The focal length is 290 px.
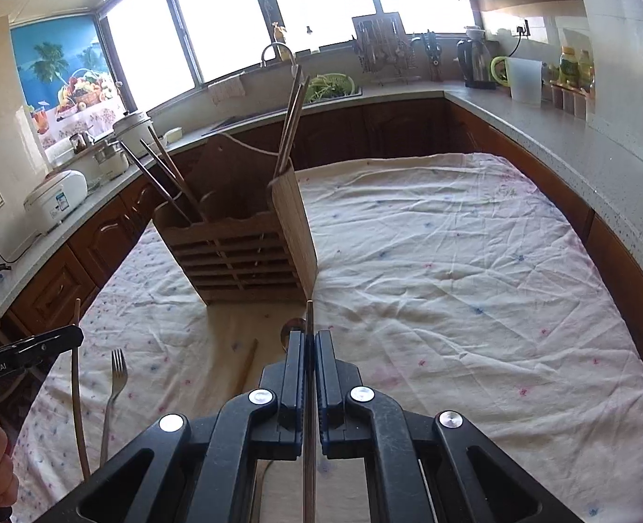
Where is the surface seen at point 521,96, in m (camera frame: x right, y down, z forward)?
(0.643, -0.520, 0.646)

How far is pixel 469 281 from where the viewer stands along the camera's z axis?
28.1 cm

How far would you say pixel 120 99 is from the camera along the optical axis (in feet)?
5.43

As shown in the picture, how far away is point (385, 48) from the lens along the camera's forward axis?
1158 mm

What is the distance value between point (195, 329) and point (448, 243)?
32.5 centimetres

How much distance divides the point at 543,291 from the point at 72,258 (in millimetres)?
1313

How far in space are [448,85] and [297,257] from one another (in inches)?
49.37

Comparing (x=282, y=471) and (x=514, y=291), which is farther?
(x=514, y=291)

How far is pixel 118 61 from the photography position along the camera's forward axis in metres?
1.48

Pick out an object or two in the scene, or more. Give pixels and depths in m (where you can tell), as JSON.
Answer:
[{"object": "kettle", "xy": [474, 61], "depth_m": 0.883}, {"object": "thin metal chopstick", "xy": [309, 313]}, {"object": "grey counter", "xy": [582, 162]}]

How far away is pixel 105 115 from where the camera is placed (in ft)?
5.00

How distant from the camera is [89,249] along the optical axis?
0.89m

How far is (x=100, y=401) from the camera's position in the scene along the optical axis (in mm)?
244

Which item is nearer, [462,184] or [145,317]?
[145,317]

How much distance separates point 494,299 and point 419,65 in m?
1.46

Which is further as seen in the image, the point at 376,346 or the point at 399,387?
the point at 376,346

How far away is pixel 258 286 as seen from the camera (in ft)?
1.02

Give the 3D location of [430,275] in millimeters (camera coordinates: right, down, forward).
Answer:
(118, 15, 301)
